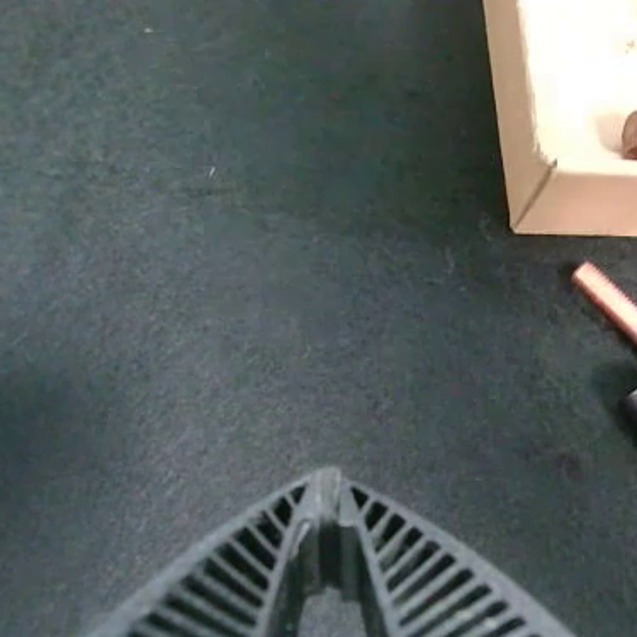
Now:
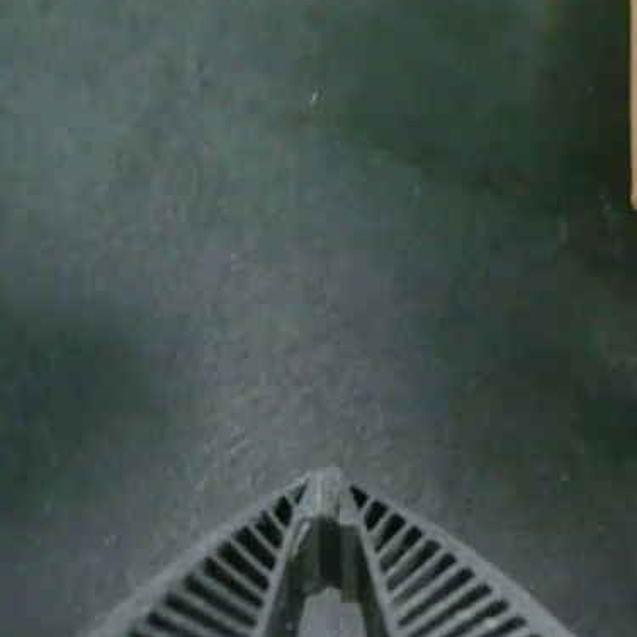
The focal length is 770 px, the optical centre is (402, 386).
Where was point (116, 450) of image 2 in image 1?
[58, 507]
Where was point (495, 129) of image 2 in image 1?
[379, 179]
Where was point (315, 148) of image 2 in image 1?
[218, 213]
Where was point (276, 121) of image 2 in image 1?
[179, 194]
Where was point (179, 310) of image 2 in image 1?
[106, 371]
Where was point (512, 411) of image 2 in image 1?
[423, 425]
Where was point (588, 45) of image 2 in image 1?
[455, 97]
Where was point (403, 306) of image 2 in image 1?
[313, 343]
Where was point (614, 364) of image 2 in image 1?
[510, 372]
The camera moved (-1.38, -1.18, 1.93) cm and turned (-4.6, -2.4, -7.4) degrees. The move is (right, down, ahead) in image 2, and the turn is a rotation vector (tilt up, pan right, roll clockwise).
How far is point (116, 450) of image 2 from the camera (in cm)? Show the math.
Match in image 1: (58, 507)
Lens distortion: small
Without the rotation = (58, 507) rotated by (4.6, 2.4, 7.4) degrees = (90, 401)
Shift in y = 401 - 450 = -49 px
Pixels from centre = 401 - 386 = 15 px
Depth = (focal length * move down - pixels from centre * move ahead) / shift = (770 * (-1.18) - 15 * 1.93) / (-49) = (-908.6 - 28.95) / (-49) = -937.55 / (-49) = 19.1 cm
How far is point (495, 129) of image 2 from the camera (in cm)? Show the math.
Match in image 1: (379, 179)
Lens distortion: small
Without the rotation = (379, 179) rotated by (4.6, 2.4, 7.4) degrees = (443, 112)
Shift in x = 443 - 495 = -52 px
Pixels from centre = 443 - 402 = 41 px
Depth = (focal length * move right - pixels from centre * move ahead) / shift = (770 * (-1.38) - 41 * 1.93) / (-52) = (-1062.6 - 79.13) / (-52) = -1141.73 / (-52) = 22.0 cm
